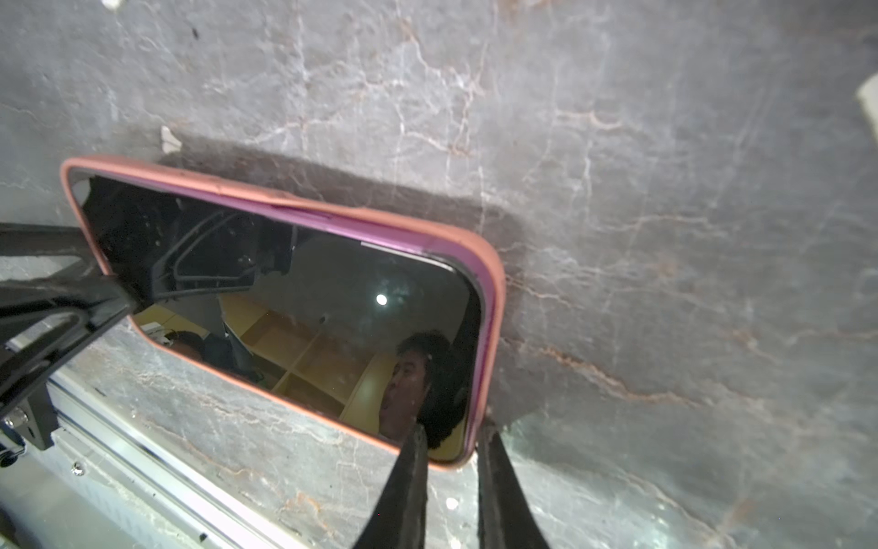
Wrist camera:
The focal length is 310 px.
- the salmon-pink phone case near (394, 231) along-axis offset from fingertips: 0.9cm
- jaw alignment to the salmon-pink phone case near (394, 231): 1.2cm to the left / 6.0cm up
